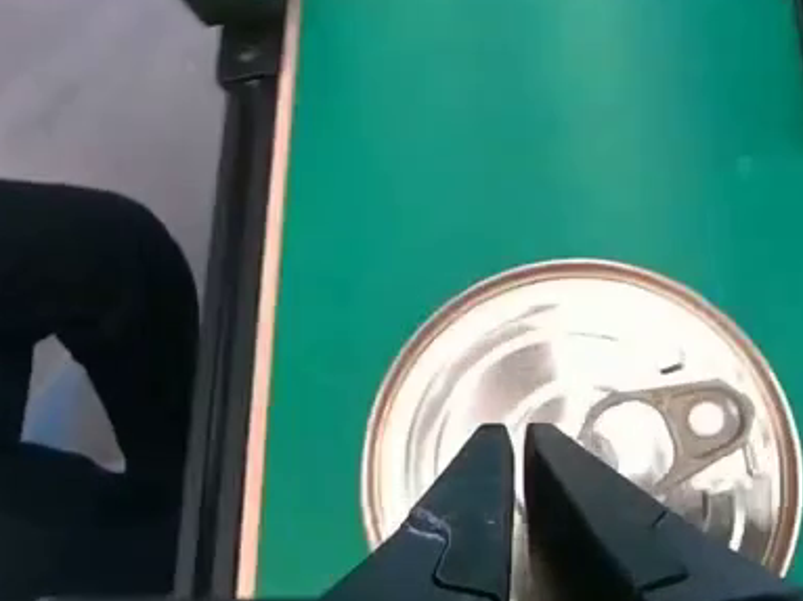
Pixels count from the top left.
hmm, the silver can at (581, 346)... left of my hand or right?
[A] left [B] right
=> [B] right
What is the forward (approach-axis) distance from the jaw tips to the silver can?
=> 1in
